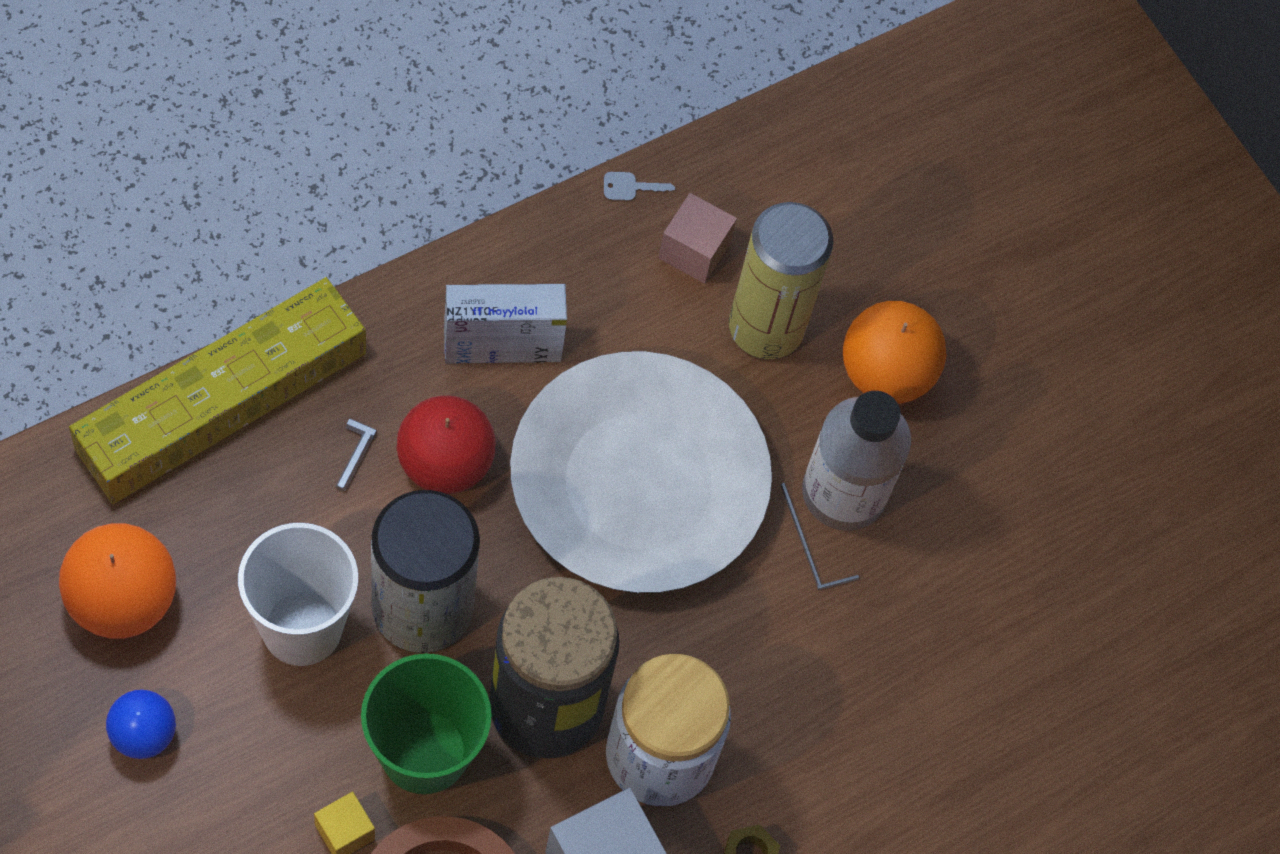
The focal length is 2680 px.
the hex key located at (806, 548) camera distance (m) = 1.78
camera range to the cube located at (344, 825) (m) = 1.65
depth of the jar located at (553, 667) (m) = 1.58
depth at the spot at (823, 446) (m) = 1.72
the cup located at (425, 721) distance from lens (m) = 1.71
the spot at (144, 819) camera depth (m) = 1.67
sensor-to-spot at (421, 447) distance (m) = 1.73
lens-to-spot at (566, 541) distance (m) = 1.75
